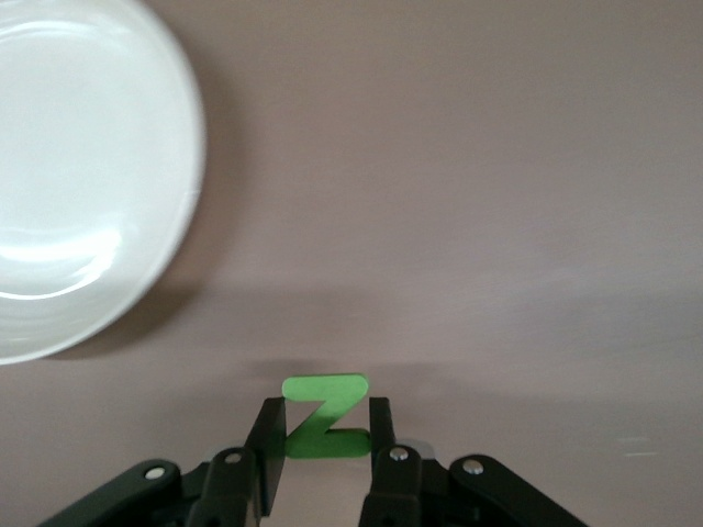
Prompt: What's the z-distance of the spot at pixel (315, 20) from the camera? A rough figure will do.
Response: 9 in

Prompt: Please tell me the depth of the spot at pixel (53, 43) as seen from the camera. A rough figure will do.
Response: 9 in

Prompt: Give me the range from the camera to the cream plate. A rough figure will do.
Response: 9 in

